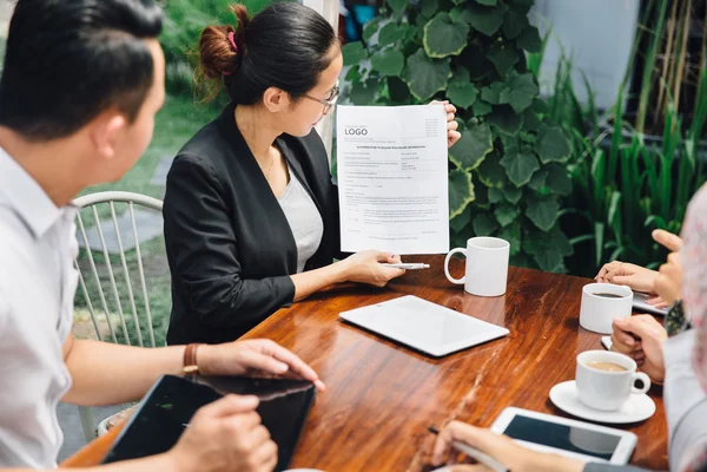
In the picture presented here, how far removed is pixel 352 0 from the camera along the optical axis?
10.5ft

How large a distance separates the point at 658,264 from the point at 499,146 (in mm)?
880

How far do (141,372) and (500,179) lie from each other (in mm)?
1922

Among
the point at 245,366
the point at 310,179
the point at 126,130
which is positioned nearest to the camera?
the point at 126,130

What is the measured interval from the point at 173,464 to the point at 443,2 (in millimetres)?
2246

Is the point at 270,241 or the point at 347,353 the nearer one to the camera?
the point at 347,353

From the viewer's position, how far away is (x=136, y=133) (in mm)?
1062

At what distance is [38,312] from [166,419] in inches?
9.2

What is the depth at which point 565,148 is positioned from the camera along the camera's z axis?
2881mm

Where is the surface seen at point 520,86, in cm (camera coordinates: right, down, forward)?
(62, -56, 281)

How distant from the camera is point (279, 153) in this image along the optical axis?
207 centimetres

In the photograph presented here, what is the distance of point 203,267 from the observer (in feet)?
5.56

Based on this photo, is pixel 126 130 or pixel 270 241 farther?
pixel 270 241

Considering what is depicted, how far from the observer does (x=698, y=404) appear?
3.28ft

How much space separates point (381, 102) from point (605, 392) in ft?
6.32

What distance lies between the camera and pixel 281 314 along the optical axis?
5.30 feet

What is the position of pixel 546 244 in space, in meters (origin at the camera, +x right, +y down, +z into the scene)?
(0.77, 0.04, 3.01)

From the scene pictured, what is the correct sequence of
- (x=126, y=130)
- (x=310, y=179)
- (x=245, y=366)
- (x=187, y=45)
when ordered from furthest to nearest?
(x=187, y=45) → (x=310, y=179) → (x=245, y=366) → (x=126, y=130)

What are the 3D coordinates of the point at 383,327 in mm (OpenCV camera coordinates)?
(60, 184, 1517)

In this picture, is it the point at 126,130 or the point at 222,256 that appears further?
the point at 222,256

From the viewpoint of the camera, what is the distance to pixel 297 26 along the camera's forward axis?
5.82ft

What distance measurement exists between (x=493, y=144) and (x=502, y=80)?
9.6 inches

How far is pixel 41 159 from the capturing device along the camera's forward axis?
1.01 metres
